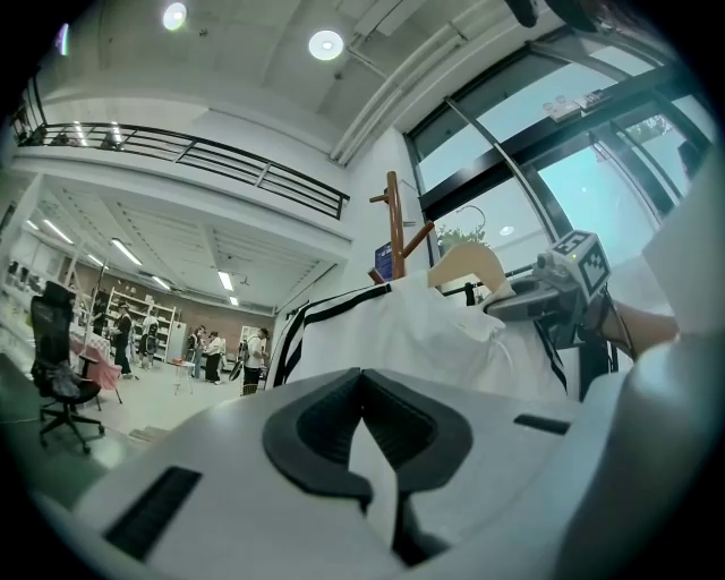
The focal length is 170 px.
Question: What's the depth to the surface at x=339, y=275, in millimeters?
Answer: Around 2425 millimeters

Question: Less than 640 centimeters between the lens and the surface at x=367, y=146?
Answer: Yep

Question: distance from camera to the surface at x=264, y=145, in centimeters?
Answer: Around 228.3 centimeters

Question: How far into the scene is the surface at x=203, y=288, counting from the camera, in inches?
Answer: Around 171.2 inches

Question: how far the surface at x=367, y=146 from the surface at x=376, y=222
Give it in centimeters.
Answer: Around 232.8 centimeters

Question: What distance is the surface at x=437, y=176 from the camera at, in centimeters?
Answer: Around 178.0 centimeters

